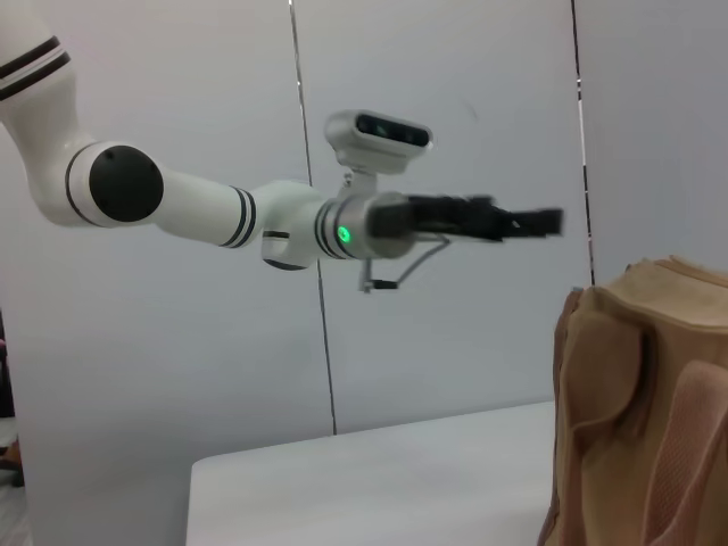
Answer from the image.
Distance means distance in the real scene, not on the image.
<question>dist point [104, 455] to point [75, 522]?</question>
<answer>Around 91 mm.</answer>
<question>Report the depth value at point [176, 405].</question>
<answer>901 mm or so.</answer>
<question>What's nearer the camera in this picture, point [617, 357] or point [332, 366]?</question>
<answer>That would be point [617, 357].</answer>
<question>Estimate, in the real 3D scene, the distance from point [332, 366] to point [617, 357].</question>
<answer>I'd say 590 mm.</answer>
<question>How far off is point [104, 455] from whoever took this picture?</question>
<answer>It's 886 mm away.</answer>
